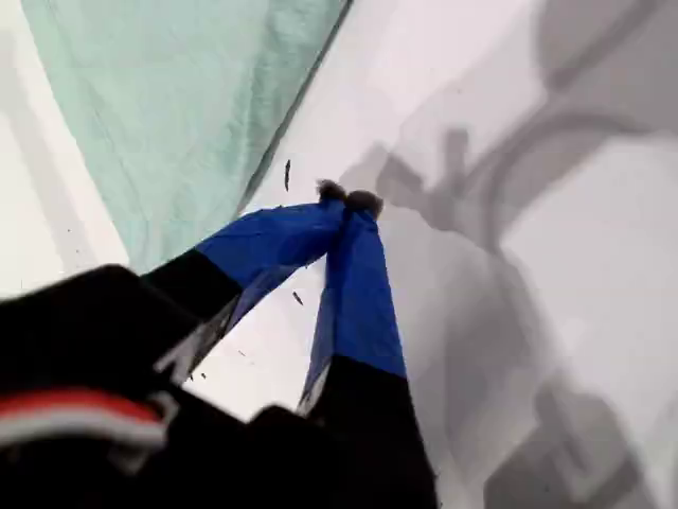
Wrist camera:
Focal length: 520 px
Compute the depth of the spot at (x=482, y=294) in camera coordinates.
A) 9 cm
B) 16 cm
B)
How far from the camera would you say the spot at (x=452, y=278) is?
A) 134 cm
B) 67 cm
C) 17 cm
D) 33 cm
C)
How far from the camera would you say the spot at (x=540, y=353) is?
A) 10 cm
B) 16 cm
B)
